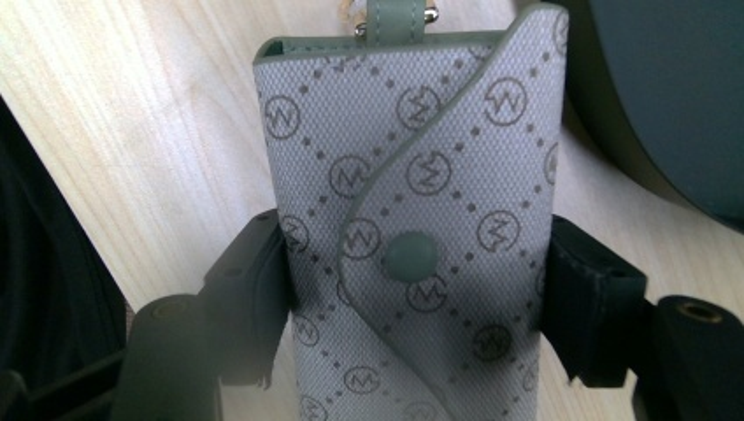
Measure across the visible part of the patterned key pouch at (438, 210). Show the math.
Real span ≈ 5.5 cm
Edges: (278, 210), (550, 210)
Span in the image = 550 - 278 = 272 px
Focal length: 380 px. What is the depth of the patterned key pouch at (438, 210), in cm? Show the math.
Depth = focal length × real span / span in the image = 380 × 5.5 / 272 = 7.7 cm
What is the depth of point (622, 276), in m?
0.066
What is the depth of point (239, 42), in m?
0.126
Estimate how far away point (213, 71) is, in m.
0.129
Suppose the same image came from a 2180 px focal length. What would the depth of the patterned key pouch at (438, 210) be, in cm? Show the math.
Depth = focal length × real span / span in the image = 2180 × 5.5 / 272 = 44.1 cm
